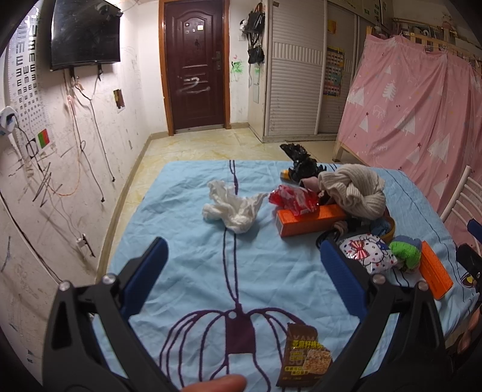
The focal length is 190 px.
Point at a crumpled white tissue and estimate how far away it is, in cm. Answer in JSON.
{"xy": [232, 208], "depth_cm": 22.3}
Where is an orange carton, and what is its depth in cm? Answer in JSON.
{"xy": [310, 220], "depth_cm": 20.7}
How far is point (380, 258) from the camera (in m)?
0.144
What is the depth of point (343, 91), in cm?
202.5
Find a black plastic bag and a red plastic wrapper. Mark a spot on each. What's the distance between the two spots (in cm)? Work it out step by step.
Black plastic bag: at (301, 163), depth ~ 26.1 cm
Red plastic wrapper: at (292, 199), depth ~ 21.6 cm
Offset in the image plane ~ 5.7 cm
Depth offset = 26.1 - 21.6 = 4.5 cm
Total distance = sqrt(offset in the image plane**2 + depth offset**2) = sqrt(5.7**2 + 4.5**2) = 7.3 cm
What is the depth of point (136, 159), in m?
1.741
